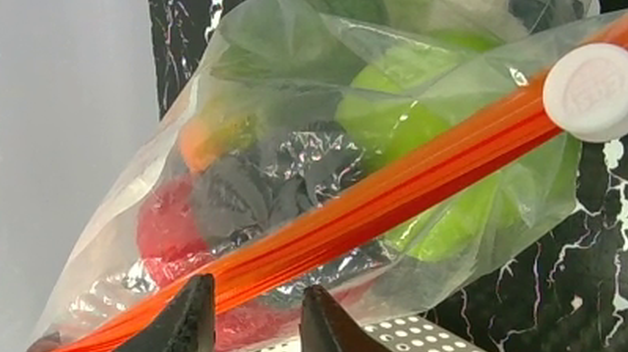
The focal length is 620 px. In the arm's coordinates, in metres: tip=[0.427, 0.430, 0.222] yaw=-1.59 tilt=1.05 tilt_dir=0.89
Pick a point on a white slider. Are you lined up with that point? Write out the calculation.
White slider: pixel (597, 99)
Spot straight below the gripper: (435, 240)
Offset right in the picture ≈ 0.048 m
Offset up in the picture ≈ 0.048 m
Picture right, in the arm's axes = (cos(yaw), sin(yaw)) = (cos(-1.59), sin(-1.59)) = (-0.019, -1.000)
Picture up, in the arm's axes = (-sin(yaw), cos(yaw)) = (1.000, -0.019)
Move = offset right × picture right + offset up × picture up = 0.048 × (-0.019, -1.000) + 0.048 × (1.000, -0.019) = (0.047, -0.049) m
New position = tip + move = (0.427, 0.430) + (0.047, -0.049) = (0.474, 0.381) m
Distance to move = √(0.047² + (-0.049)²) = 0.068 m
Lined up (within 0.02 m)? 0.068 ≥ 0.02, so no
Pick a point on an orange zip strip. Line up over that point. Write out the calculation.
Orange zip strip: pixel (513, 124)
Spot straight below the gripper: (435, 240)
Offset right in the picture ≈ 0.033 m
Offset up in the picture ≈ 0.042 m
Picture right, in the arm's axes = (cos(yaw), sin(yaw)) = (cos(-1.59), sin(-1.59)) = (-0.019, -1.000)
Picture up, in the arm's axes = (-sin(yaw), cos(yaw)) = (1.000, -0.019)
Move = offset right × picture right + offset up × picture up = 0.033 × (-0.019, -1.000) + 0.042 × (1.000, -0.019) = (0.041, -0.034) m
New position = tip + move = (0.427, 0.430) + (0.041, -0.034) = (0.468, 0.396) m
Distance to move = √(0.041² + (-0.034)²) = 0.053 m
Lined up already (within 0.02 m)? 0.053 ≥ 0.02, so no
